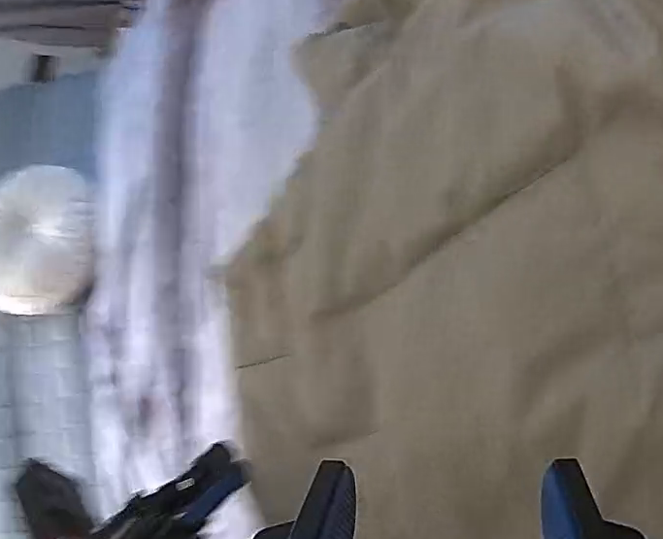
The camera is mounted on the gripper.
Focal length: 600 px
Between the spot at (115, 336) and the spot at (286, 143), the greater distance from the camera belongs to the spot at (115, 336).
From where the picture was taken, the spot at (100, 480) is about one hundred twenty-six centimetres away.
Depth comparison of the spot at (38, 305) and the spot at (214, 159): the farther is the spot at (38, 305).
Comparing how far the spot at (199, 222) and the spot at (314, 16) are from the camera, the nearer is the spot at (314, 16).
